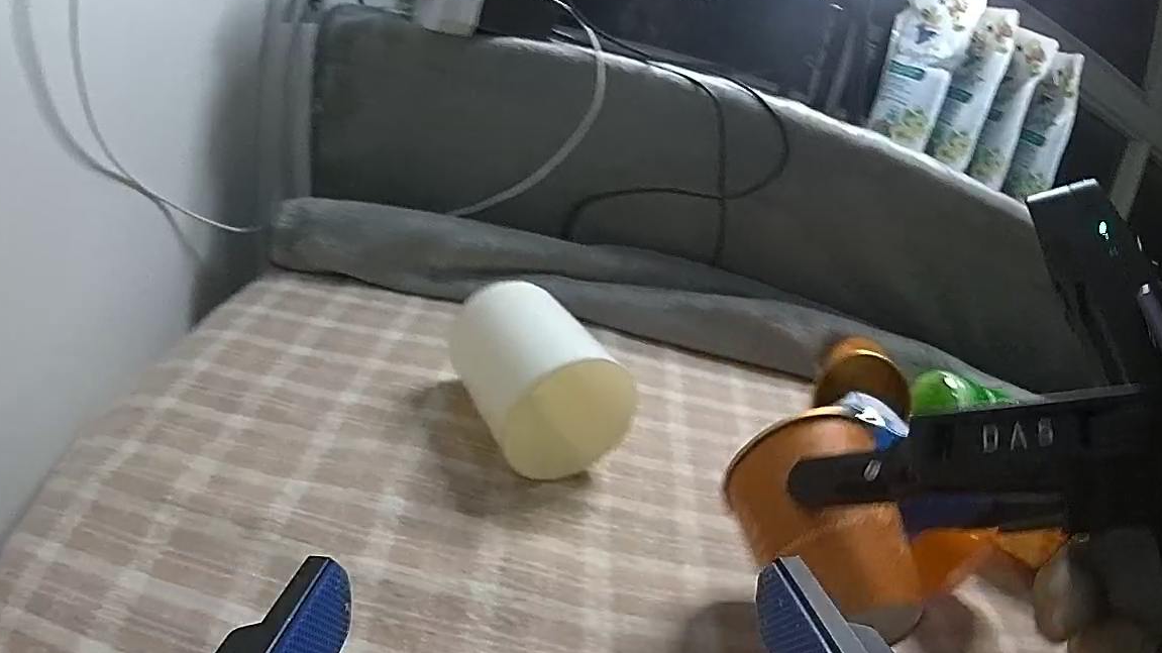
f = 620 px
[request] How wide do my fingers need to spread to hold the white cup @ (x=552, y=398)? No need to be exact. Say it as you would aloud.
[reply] Seven centimetres
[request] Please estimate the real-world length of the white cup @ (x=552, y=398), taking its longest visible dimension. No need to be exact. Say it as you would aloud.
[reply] Eleven centimetres
